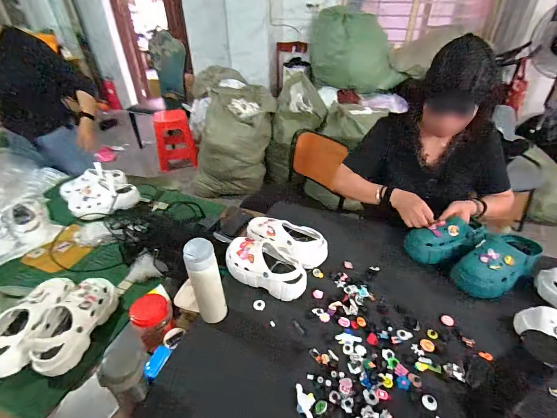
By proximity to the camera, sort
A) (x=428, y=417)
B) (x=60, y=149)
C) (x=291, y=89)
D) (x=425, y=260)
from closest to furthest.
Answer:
(x=428, y=417) < (x=425, y=260) < (x=60, y=149) < (x=291, y=89)

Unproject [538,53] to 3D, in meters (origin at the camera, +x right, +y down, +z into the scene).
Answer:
(1.790, -1.066, 2.027)

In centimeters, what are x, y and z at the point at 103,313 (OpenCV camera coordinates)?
(-47.2, 28.2, 80.9)

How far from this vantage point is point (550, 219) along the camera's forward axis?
6.487 ft

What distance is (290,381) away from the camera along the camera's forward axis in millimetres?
620

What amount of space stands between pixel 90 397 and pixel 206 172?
182.5cm

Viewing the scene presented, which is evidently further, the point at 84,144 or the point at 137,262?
the point at 84,144

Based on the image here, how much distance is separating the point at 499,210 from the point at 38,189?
6.304 feet

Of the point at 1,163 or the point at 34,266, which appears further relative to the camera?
the point at 1,163

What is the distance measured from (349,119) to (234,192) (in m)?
1.037

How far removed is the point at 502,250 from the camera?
76.4 centimetres

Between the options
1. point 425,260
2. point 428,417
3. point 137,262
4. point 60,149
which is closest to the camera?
point 428,417

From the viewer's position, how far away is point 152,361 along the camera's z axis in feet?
2.124

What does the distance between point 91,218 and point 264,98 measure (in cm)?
164.4

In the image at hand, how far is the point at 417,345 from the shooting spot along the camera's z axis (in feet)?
2.192

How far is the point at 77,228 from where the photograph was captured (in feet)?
3.554

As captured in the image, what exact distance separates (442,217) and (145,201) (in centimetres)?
115.1

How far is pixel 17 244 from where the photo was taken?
0.992 metres

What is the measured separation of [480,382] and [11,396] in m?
1.026

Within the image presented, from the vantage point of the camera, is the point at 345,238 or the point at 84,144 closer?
the point at 345,238

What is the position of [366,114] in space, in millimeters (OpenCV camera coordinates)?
(605, -650, 2044)

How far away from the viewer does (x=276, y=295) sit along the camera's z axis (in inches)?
29.70

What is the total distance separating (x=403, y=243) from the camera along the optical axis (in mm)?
892
